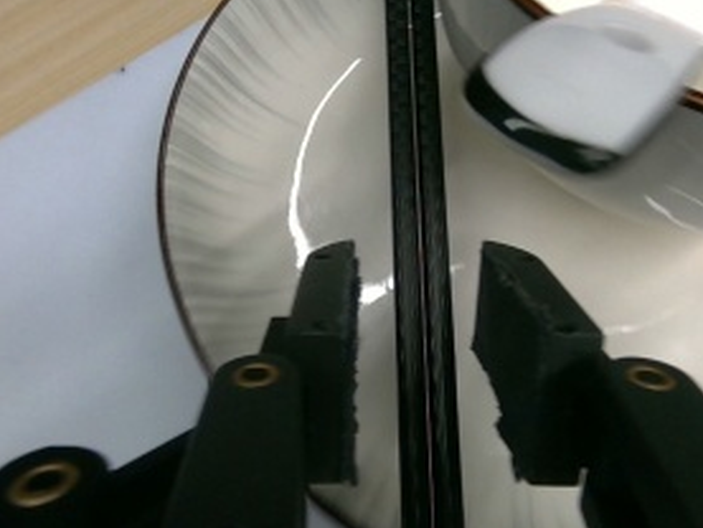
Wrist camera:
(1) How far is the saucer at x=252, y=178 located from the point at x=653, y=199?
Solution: 8.9 cm
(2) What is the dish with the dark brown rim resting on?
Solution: The dish is resting on a pale, whitish surface.
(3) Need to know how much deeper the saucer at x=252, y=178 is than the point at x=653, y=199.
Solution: 4.5 cm
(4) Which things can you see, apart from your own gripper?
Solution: A plate, a pair of black chopsticks, a white bowl and a white spoon-like object
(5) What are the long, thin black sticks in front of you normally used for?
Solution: Picking up food
